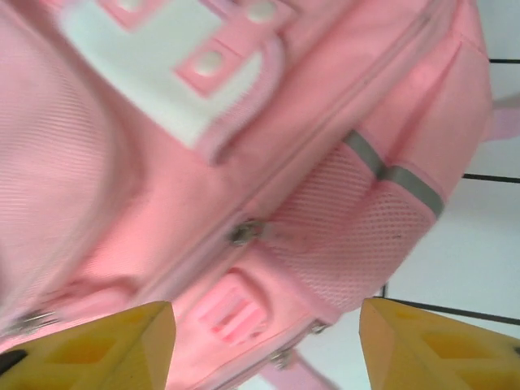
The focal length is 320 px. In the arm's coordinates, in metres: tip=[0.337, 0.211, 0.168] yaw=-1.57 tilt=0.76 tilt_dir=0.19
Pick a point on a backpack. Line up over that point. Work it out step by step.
Backpack: pixel (240, 162)
Going straight down, the gripper lands at: (291, 305)
Error right in the picture: about -0.016 m
Error up in the picture: about 0.062 m
Picture right, in the arm's axes = (cos(yaw), sin(yaw)) = (cos(-1.57), sin(-1.57)) = (0.001, -1.000)
Picture up, in the arm's axes = (-sin(yaw), cos(yaw)) = (1.000, 0.001)
Move = error right * picture right + error up * picture up = -0.016 * (0.001, -1.000) + 0.062 * (1.000, 0.001) = (0.062, 0.016) m
Target = tip + move = (0.337, 0.211) + (0.062, 0.016) = (0.399, 0.227) m
Length of the move = sqrt(0.062^2 + 0.016^2) = 0.064 m
Lined up before moving (within 0.02 m)? 0.064 >= 0.02, so no
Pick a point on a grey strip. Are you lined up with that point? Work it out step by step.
Grey strip: pixel (414, 183)
Going straight down, the gripper lands at: (291, 305)
Error right in the picture: about 0.067 m
Error up in the picture: about 0.061 m
Picture right, in the arm's axes = (cos(yaw), sin(yaw)) = (cos(-1.57), sin(-1.57)) = (0.001, -1.000)
Picture up, in the arm's axes = (-sin(yaw), cos(yaw)) = (1.000, 0.001)
Move = error right * picture right + error up * picture up = 0.067 * (0.001, -1.000) + 0.061 * (1.000, 0.001) = (0.061, -0.067) m
Target = tip + move = (0.337, 0.211) + (0.061, -0.067) = (0.398, 0.144) m
Length of the move = sqrt(0.061^2 + (-0.067)^2) = 0.091 m
Lined up (within 0.02 m)? 0.091 >= 0.02, so no
